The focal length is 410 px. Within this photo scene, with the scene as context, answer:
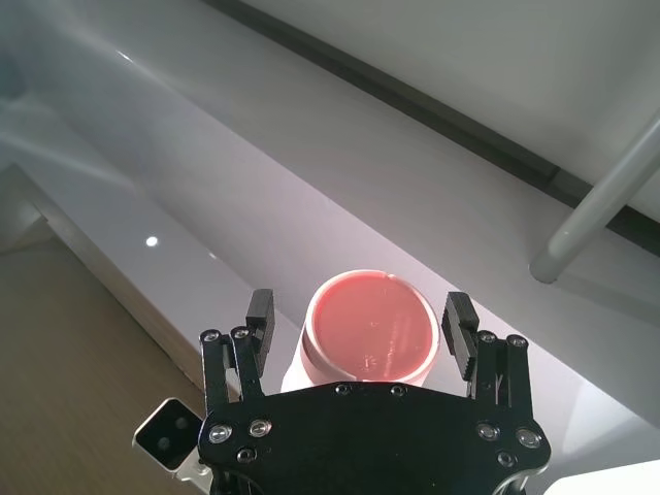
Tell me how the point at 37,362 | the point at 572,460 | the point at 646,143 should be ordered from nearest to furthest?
the point at 646,143, the point at 572,460, the point at 37,362

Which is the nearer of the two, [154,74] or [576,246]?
[576,246]

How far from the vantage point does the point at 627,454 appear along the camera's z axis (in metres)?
0.607

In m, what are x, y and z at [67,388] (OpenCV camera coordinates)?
(-0.658, 0.338, 1.000)

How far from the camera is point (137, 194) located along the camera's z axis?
1.338 meters

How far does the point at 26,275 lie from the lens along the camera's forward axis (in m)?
1.174

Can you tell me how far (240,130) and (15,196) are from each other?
102.0cm

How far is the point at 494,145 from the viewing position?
0.892 m

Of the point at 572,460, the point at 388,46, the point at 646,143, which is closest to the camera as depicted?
the point at 646,143

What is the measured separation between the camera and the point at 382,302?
0.170 m

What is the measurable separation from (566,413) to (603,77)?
21.79 inches

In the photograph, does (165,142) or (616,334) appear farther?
(165,142)

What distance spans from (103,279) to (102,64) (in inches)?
23.75

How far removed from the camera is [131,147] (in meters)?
1.204

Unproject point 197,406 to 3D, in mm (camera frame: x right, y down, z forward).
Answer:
(-341, 391, 1023)

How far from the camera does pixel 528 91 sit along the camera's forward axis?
2.463ft

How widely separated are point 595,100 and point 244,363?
79.8 cm

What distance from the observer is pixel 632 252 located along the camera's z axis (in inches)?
30.50

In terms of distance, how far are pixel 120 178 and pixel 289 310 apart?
789 mm

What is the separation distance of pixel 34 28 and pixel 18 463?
1174mm

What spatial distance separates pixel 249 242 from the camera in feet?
3.408

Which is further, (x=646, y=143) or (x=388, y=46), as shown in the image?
(x=388, y=46)

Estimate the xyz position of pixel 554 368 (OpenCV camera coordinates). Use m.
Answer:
(0.333, 0.175, 0.606)
